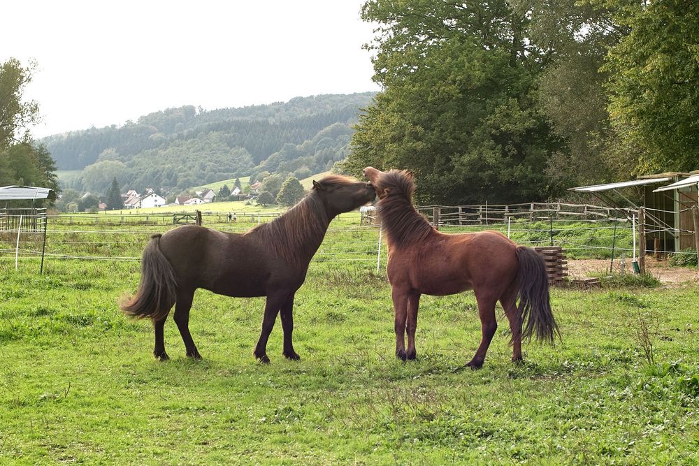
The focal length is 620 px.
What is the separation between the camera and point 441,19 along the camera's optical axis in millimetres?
32250

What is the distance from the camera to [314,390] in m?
6.02

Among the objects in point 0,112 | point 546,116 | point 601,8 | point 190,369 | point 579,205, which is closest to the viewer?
point 190,369

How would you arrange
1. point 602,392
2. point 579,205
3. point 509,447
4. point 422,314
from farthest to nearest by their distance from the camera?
point 579,205, point 422,314, point 602,392, point 509,447

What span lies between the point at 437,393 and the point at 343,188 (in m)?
2.94

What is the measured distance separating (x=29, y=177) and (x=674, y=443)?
51837 millimetres

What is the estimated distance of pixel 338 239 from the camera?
23750 mm

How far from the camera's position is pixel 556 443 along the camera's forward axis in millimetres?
4117

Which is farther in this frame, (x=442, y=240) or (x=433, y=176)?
(x=433, y=176)

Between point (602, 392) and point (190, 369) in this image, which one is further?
point (190, 369)

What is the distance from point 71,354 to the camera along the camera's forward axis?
24.8ft

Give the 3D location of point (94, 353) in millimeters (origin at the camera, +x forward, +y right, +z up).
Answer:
(7680, -3170, -1496)

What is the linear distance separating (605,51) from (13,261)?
2251cm

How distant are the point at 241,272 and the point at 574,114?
72.7ft

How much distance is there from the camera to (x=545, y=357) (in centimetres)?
702

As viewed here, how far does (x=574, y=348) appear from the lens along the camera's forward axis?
7355 millimetres

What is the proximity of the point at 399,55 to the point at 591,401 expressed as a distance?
28377mm

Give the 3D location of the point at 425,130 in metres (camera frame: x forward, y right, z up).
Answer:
(31.45, 3.87, 5.24)

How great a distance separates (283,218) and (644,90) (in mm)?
13693

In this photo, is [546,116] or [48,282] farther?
[546,116]

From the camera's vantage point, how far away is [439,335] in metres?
8.81

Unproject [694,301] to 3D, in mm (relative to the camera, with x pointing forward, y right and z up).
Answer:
(10742, 6004, -1192)

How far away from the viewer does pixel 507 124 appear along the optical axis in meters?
29.5
